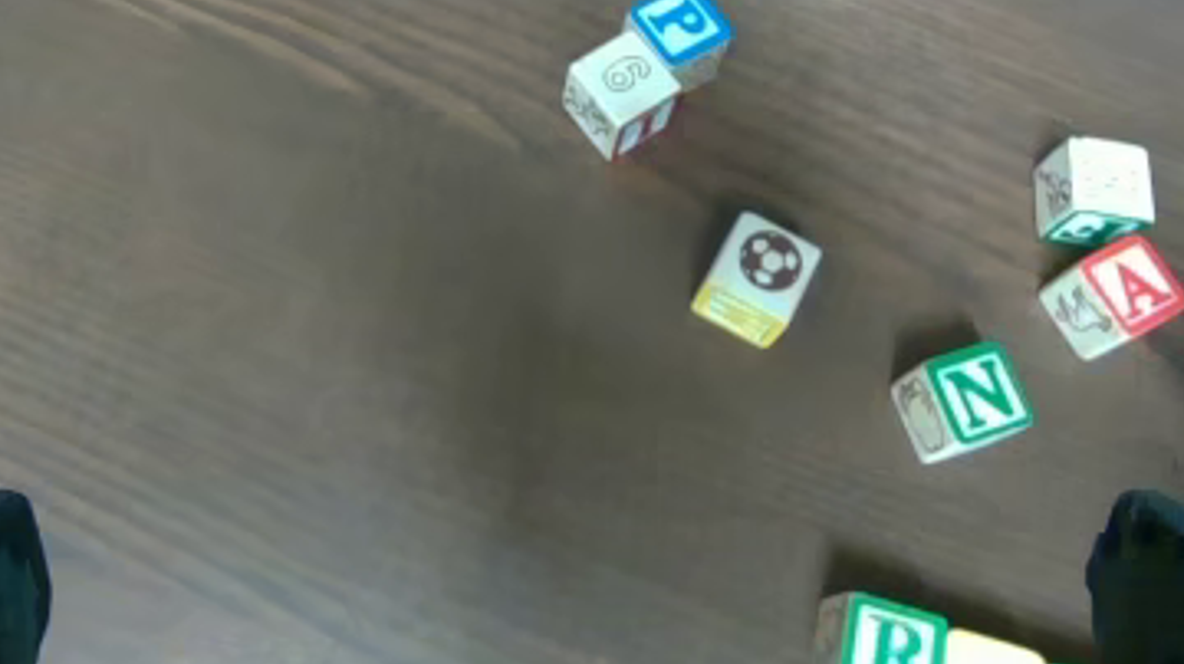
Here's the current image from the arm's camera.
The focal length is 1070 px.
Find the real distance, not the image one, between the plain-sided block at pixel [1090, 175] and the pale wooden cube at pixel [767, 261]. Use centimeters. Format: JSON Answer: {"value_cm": 12.7}
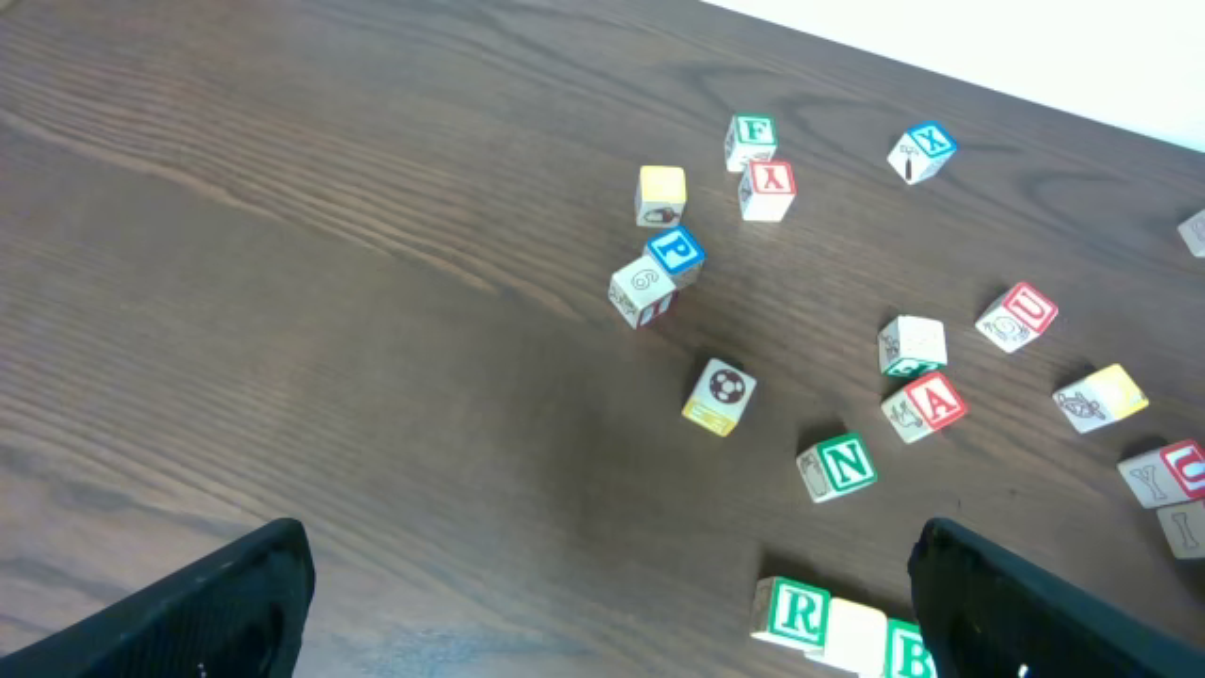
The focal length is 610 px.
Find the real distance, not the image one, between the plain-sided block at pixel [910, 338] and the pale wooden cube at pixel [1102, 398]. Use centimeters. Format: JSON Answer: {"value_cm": 12.5}
